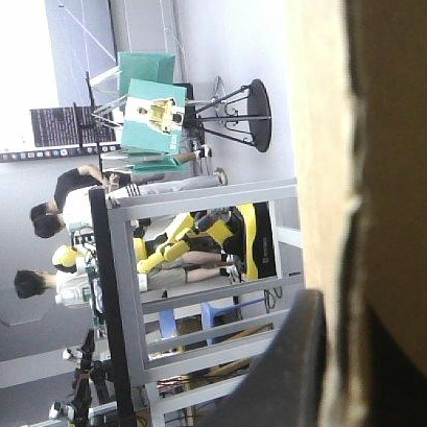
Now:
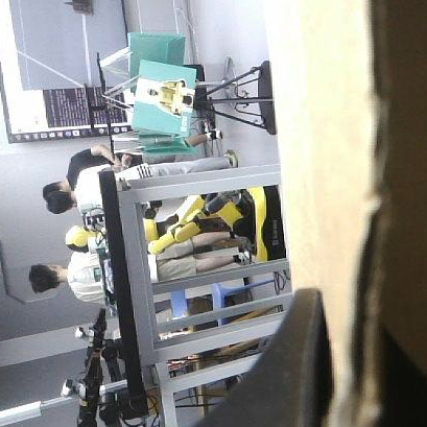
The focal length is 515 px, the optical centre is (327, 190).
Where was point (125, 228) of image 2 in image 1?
[115, 246]
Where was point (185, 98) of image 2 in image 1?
[174, 116]
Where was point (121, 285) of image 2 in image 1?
[111, 304]
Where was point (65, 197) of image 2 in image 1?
[52, 221]
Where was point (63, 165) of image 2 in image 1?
[50, 184]
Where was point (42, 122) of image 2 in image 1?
[29, 142]
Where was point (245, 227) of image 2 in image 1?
[235, 245]
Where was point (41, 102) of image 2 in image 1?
[28, 122]
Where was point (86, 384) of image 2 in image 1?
[74, 406]
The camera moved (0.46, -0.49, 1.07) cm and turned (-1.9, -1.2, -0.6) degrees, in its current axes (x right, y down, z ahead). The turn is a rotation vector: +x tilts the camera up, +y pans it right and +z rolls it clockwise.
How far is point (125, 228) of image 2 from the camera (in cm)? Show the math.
Match in image 1: (115, 246)
Lens distortion: small
Without the rotation = (115, 246) rotated by (1.9, 1.2, 0.6) degrees = (128, 226)
Parallax in x = 128 − 125 = 3 px, too small to triangulate
Depth by eye ≈ 201.0 cm
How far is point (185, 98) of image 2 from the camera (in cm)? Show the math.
Match in image 1: (174, 116)
Lens distortion: small
Without the rotation = (174, 116) rotated by (1.9, 1.2, 0.6) degrees = (186, 97)
Parallax in x = 186 − 185 = 1 px, too small to triangulate
Depth by eye ≈ 417.2 cm
